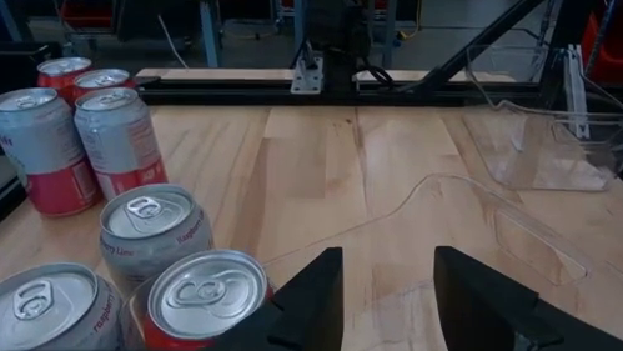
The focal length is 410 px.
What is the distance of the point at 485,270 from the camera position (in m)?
0.084

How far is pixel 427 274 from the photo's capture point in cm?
36.6

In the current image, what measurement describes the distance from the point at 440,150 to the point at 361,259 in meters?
0.249

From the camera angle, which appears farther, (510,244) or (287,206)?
(287,206)

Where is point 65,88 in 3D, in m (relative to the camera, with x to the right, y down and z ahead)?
(-0.259, -0.092, 0.454)

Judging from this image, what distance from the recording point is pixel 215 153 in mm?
567

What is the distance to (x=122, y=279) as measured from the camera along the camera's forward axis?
10.25 inches

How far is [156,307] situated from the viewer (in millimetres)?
190

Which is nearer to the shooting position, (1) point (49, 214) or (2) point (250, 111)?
(1) point (49, 214)

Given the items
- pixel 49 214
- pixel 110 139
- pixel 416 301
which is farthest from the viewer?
pixel 49 214

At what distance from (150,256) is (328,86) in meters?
0.496

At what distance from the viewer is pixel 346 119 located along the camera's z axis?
64.8 cm

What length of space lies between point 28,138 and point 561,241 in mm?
530

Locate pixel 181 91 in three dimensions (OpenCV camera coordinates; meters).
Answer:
(-0.221, -0.143, 0.722)

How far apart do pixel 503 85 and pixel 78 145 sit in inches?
26.24

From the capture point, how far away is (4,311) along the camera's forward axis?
19.7 cm

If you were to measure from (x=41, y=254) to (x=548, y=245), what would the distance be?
0.502 metres

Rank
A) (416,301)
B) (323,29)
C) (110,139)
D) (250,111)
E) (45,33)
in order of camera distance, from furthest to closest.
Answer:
(45,33) > (250,111) > (323,29) > (110,139) > (416,301)

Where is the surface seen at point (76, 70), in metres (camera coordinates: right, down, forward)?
(-0.258, -0.115, 0.474)

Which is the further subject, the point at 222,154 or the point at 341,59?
the point at 341,59

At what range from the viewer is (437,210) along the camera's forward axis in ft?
1.465

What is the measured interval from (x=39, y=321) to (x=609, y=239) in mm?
482

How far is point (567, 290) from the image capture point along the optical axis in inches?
13.39
